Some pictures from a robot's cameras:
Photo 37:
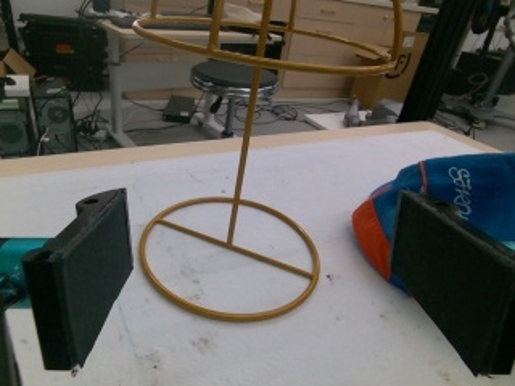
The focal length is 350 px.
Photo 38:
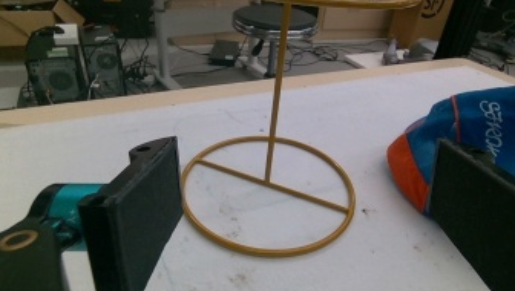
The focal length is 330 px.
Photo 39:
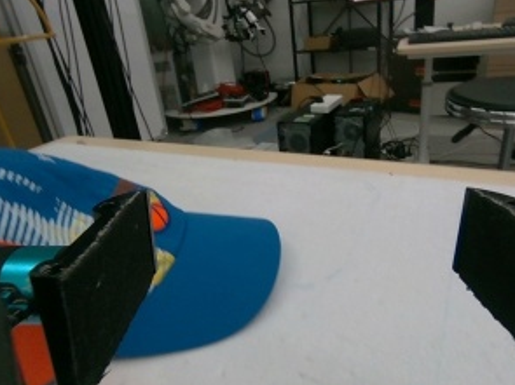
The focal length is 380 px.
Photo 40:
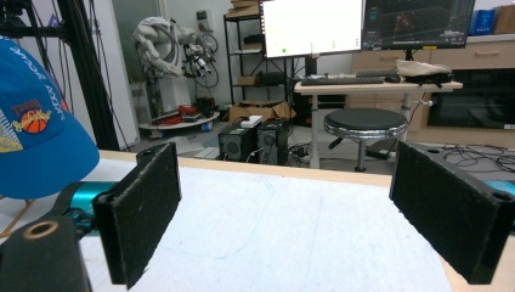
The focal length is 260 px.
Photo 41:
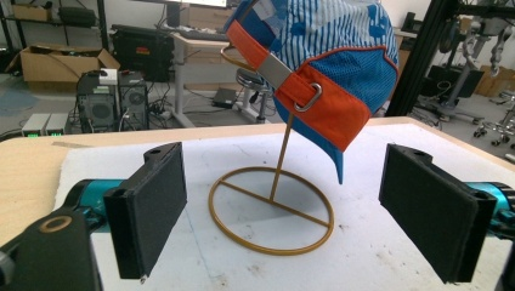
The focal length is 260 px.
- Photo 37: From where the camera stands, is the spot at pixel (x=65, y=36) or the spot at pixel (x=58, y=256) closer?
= spot at pixel (x=58, y=256)
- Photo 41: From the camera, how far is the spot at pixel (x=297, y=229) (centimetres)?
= 30.6
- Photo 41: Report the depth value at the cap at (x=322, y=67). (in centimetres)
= 24.0
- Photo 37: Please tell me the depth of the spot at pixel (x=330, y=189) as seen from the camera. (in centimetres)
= 45.4
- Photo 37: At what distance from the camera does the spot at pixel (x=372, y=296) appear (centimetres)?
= 29.8
